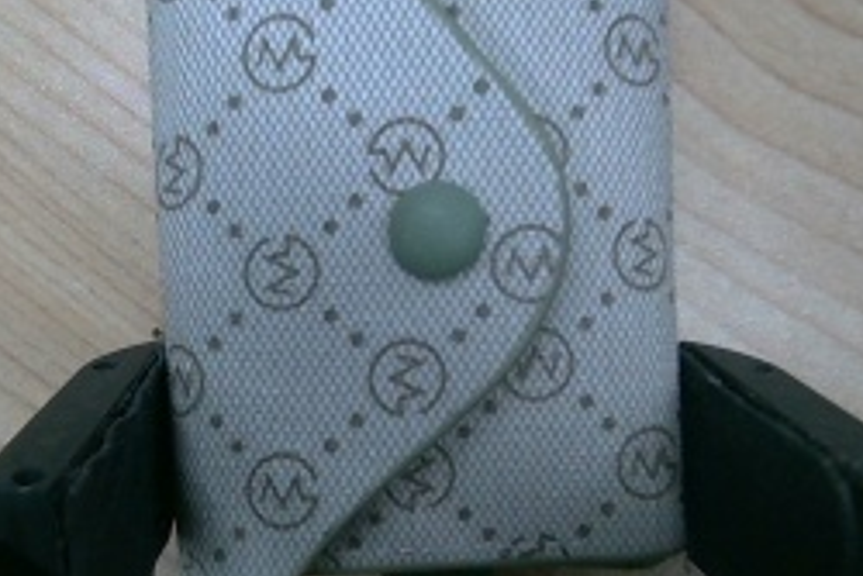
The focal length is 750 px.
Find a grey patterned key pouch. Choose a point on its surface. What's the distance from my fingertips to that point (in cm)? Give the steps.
Where the fingertips would meet: at (417, 384), depth ≈ 11.2 cm
Grey patterned key pouch: at (412, 74), depth ≈ 7.1 cm
Ahead = object depth - fingertip depth = 7.1 - 11.2 = -4.1 cm
Right of the fingertips ≈ -0.4 cm
Down from the fingertips ≈ -3.2 cm
Straight-line distance = √(ahead² + right² + down²) = √((-4.1)² + (-0.4)² + (-3.2)²) = 5.2 cm
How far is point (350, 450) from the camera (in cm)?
7.3
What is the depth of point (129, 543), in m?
0.075
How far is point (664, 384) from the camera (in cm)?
7.8
